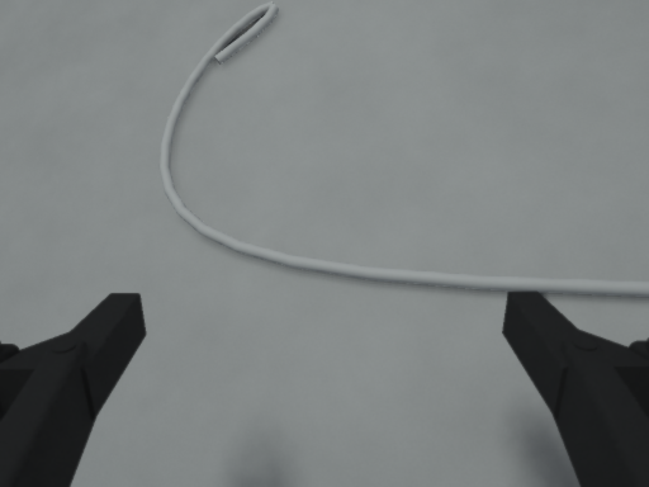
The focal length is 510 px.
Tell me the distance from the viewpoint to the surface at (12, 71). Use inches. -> 13.8
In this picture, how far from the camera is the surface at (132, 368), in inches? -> 9.1
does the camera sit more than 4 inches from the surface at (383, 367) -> Yes
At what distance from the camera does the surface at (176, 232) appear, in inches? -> 10.1
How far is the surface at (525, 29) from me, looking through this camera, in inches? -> 9.8
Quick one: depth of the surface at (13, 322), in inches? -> 10.3
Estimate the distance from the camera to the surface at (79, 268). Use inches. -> 10.4
